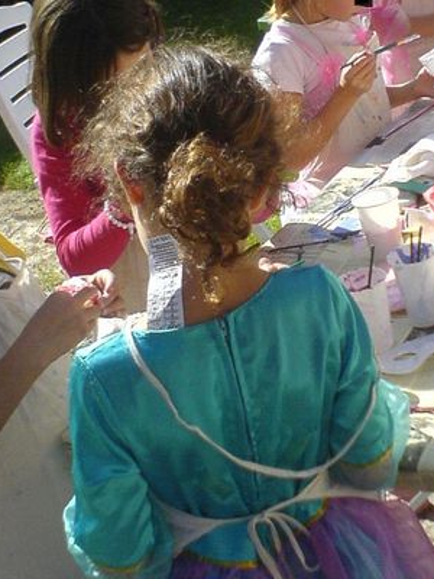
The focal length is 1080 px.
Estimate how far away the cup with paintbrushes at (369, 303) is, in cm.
189.0
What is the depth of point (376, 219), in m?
2.26
